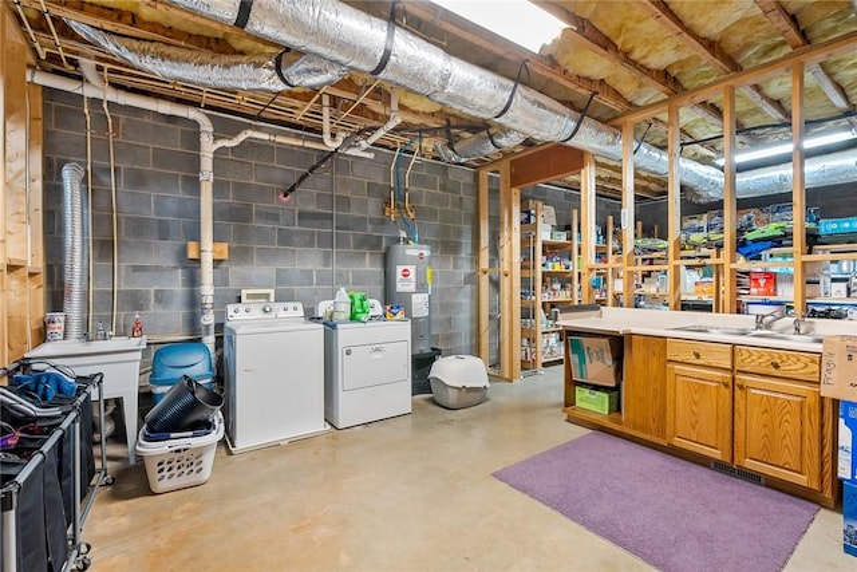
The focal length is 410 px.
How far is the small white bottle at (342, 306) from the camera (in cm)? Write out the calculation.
Opposite edges: (342, 287), (341, 321)
Physical size ≈ 29.2 cm
Size in pixels = √((342 - 341)² + (321 - 287)²) = 34 px
Distance from the camera = focal length × physical size / size in pixels = 410 × 29.2 / 34 = 352.1 cm
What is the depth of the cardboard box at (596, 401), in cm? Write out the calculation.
Opposite edges: (574, 396), (619, 404)
Physical size ≈ 36.7 cm
Size in pixels = √((619 - 574)² + (404 - 396)²) = 46 px
Distance from the camera = focal length × physical size / size in pixels = 410 × 36.7 / 46 = 327.1 cm
